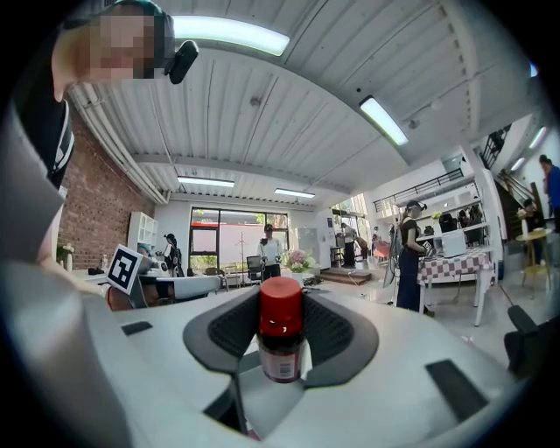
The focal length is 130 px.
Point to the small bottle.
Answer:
(280, 342)

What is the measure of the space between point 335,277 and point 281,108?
4411 millimetres

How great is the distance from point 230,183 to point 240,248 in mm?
2442

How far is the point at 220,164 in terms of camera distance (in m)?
2.441

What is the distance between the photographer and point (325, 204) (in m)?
4.874

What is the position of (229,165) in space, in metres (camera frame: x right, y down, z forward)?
(-1.040, -1.153, 2.527)

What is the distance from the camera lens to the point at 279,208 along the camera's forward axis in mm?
4990

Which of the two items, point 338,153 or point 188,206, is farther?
point 188,206

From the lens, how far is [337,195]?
173.22 inches

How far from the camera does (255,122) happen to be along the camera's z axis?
5.580ft

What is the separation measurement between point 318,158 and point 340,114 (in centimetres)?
111.7

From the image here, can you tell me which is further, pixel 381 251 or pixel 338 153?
pixel 381 251

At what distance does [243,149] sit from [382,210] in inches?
250.15

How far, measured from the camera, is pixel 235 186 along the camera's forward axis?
3641mm

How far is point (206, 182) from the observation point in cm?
253.3

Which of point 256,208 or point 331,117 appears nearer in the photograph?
point 331,117

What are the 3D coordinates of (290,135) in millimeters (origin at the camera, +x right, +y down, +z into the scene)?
(191, -1459, 1998)

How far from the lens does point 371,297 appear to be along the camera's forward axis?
7.033ft
